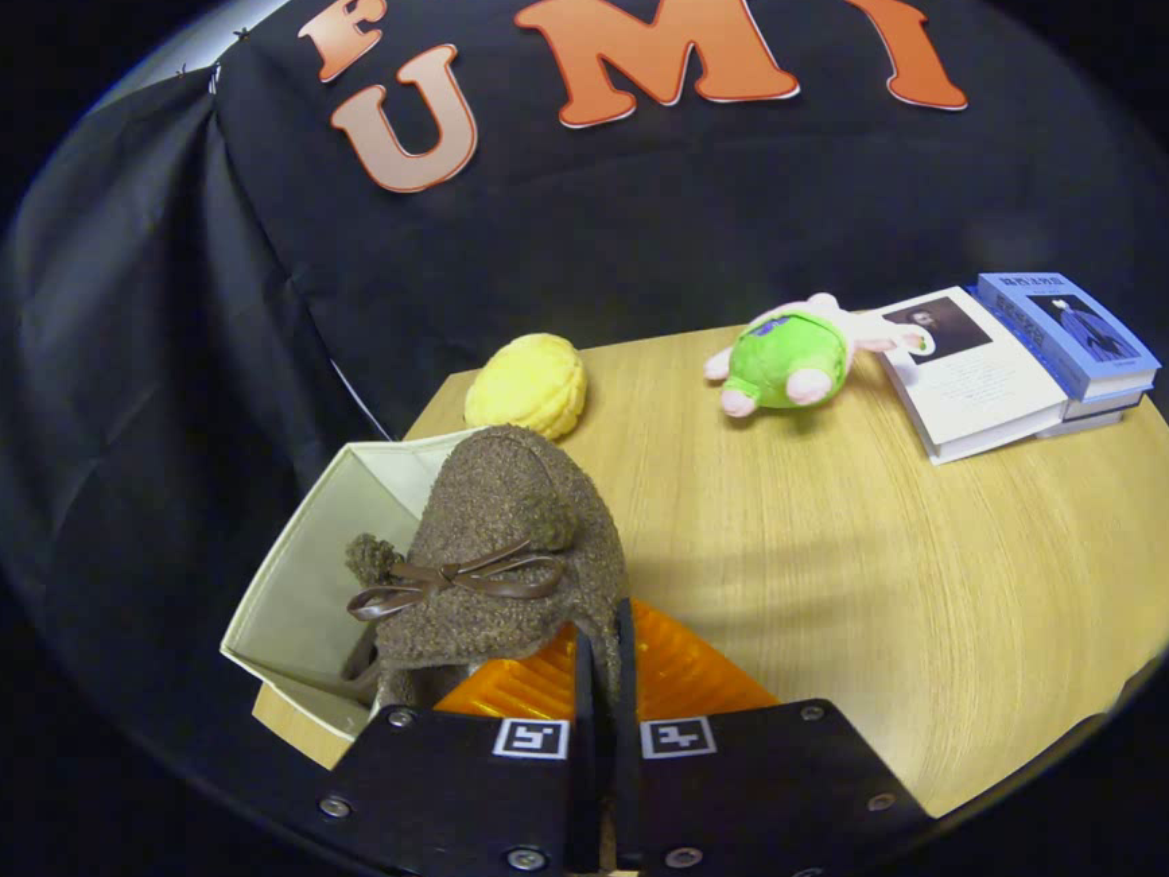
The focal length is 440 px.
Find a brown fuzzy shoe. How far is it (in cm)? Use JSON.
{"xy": [501, 550], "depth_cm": 12.9}
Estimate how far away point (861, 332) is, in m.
0.38
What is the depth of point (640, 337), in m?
0.76
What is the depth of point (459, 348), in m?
0.88
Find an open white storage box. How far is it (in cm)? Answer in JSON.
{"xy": [306, 577], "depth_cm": 28.4}
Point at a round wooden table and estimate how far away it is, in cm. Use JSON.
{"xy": [919, 590], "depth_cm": 25.8}
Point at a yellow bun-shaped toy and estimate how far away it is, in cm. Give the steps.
Location: (528, 384)
Opposite edges: (478, 375), (588, 393)
Size in the image = sqrt((588 - 478)**2 + (393 - 375)**2) = 111 px
Actual size ~ 13.6 cm
Distance = focal length * actual size / size in the image = 440 * 13.6 / 111 = 53.9 cm
